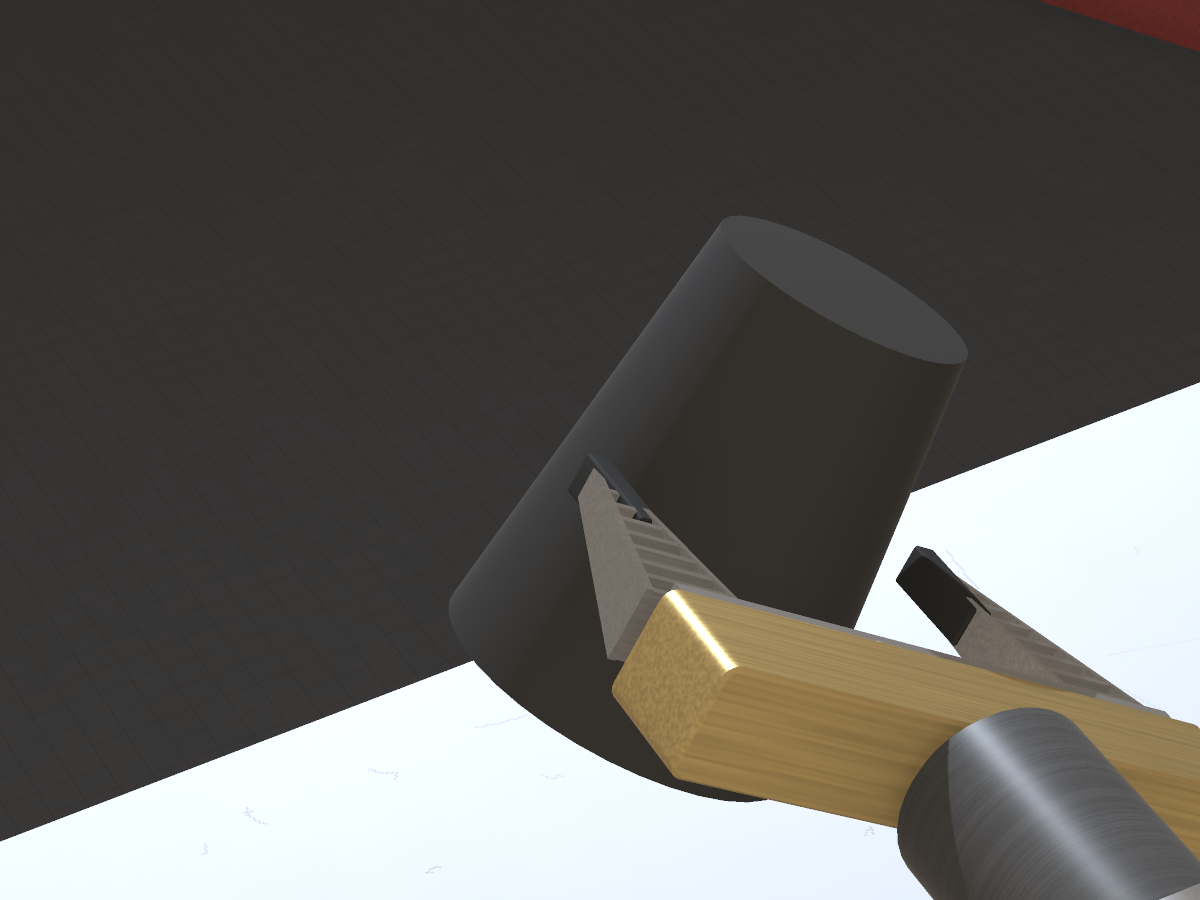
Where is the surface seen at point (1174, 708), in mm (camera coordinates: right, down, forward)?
(178, 80, 1181)

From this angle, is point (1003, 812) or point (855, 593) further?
point (855, 593)

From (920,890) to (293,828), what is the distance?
7.58 inches

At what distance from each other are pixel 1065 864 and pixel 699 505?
0.133 m

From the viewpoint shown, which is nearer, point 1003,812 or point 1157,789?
point 1003,812

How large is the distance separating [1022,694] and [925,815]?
4.9 centimetres

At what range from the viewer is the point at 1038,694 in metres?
0.757

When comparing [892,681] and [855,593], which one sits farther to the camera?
[855,593]

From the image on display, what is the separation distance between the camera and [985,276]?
2.841 meters

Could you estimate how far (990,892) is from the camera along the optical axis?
27.34 inches

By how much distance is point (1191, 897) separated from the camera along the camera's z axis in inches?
26.02

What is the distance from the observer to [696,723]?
0.693 m

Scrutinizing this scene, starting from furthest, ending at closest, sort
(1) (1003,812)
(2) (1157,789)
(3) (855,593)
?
(3) (855,593) > (2) (1157,789) > (1) (1003,812)

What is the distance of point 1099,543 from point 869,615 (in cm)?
8.3

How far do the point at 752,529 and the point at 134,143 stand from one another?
2.341 metres

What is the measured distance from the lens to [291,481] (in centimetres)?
269.7

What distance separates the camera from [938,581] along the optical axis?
32.40 inches

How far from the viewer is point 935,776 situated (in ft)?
2.342

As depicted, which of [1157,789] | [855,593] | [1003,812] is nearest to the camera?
[1003,812]

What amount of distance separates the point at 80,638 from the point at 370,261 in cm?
46.9

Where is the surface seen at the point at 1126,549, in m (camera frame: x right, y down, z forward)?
(0.172, 0.032, 1.245)

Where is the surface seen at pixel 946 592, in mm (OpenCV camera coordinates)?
(74, 31, 820)

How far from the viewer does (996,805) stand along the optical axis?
2.301 ft
